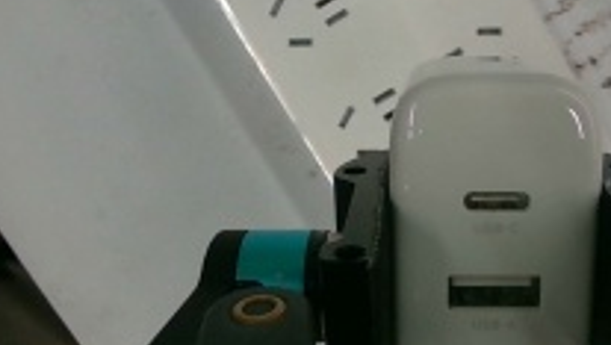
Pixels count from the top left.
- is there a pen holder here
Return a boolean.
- false
- Which is nearer to us in this shot, the point at (370,84) or the point at (131,258)?
- The point at (370,84), by the look of it.
- What's the distance to the point at (417,272) from the camera position?
- Roughly 9.7 centimetres from the viewpoint.
- Find a white charger. Give the pixel, then the depth in centimeters. (Use "None" if it's out of view.)
- (497,240), 9.2 centimetres
